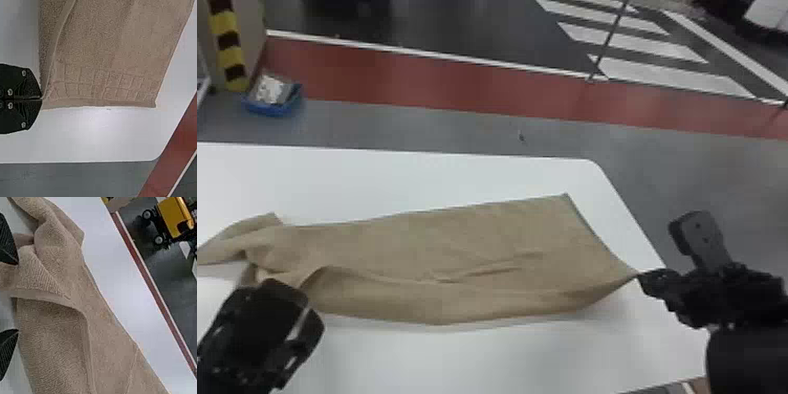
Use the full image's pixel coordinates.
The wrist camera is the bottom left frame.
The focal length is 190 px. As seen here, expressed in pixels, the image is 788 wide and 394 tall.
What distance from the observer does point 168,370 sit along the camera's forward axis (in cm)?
48.2

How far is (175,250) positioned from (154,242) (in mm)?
1696

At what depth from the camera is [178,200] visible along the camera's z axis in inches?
137.26

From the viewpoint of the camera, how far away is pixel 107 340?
13.16 inches

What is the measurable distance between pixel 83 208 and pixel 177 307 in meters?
3.488

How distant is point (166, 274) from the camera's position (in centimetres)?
380.7

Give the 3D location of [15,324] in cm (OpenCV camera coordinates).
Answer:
(-10.6, 3.8, 24.1)

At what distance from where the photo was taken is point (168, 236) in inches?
151.65

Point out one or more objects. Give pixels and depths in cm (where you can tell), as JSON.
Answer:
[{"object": "raised hem", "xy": [51, 298]}, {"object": "table", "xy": [113, 262], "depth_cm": 46.0}, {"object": "towel", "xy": [53, 351]}]

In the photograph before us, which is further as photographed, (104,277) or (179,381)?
(179,381)

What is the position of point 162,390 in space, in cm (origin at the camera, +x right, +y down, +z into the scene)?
(13.1, 19.6, 39.9)

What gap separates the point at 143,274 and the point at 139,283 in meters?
2.422

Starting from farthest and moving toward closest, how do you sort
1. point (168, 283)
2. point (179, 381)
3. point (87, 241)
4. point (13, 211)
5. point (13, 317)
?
point (168, 283) → point (179, 381) → point (87, 241) → point (13, 211) → point (13, 317)

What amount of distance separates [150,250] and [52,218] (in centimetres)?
349.4

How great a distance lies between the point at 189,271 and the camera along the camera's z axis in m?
5.853

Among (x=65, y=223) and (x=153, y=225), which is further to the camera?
(x=153, y=225)

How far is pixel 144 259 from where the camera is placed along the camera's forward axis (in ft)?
10.304

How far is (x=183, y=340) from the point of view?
3.201 m
